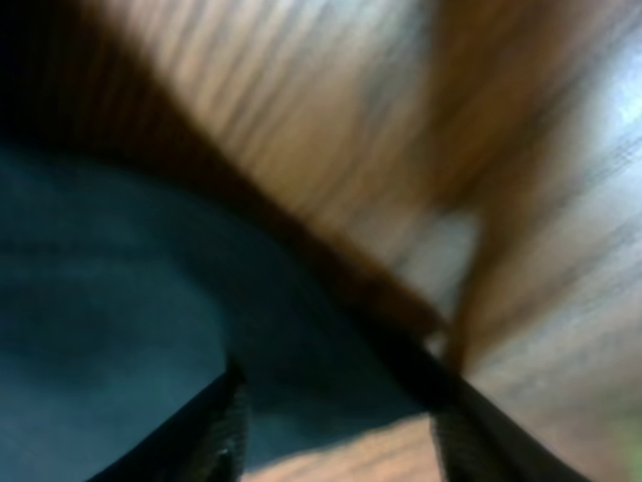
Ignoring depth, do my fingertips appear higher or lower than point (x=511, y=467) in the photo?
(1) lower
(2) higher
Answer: (2)
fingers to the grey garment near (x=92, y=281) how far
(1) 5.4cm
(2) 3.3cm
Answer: (1)
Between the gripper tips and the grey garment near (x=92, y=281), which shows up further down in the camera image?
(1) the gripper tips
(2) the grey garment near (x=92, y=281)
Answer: (1)
